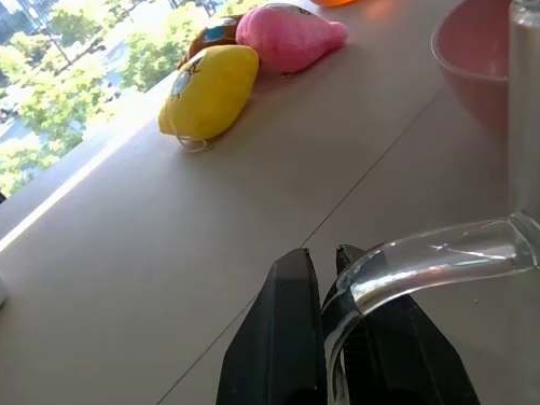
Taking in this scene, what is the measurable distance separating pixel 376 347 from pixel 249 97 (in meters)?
0.35

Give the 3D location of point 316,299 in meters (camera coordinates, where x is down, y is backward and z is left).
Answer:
(0.016, -0.072, -0.008)

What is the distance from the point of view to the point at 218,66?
14.27 inches

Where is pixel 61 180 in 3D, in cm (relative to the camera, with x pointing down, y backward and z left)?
(-2.4, -47.4, 22.4)

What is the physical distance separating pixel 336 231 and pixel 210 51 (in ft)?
0.74

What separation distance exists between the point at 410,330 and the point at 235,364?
1.10 inches

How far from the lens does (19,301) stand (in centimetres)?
31.7

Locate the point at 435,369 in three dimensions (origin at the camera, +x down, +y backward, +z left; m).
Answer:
(0.025, -0.062, -0.025)

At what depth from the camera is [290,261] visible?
0.08 meters

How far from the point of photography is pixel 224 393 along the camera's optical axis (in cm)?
6.2

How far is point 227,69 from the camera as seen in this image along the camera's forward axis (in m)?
0.36

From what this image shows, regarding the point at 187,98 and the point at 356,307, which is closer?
the point at 356,307

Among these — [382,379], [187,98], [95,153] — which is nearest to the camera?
[382,379]

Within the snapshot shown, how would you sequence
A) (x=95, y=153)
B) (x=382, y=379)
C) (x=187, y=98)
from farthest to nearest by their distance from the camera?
1. (x=95, y=153)
2. (x=187, y=98)
3. (x=382, y=379)

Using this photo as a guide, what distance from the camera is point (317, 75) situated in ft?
1.20

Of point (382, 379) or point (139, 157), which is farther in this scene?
point (139, 157)

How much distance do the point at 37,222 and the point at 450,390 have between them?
17.37 inches

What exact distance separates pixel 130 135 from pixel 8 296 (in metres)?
0.21

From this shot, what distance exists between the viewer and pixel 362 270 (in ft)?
0.25

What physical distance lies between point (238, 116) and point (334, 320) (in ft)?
1.04

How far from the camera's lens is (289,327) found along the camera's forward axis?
6.6cm

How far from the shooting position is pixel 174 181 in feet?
1.12

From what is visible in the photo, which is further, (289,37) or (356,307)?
(289,37)
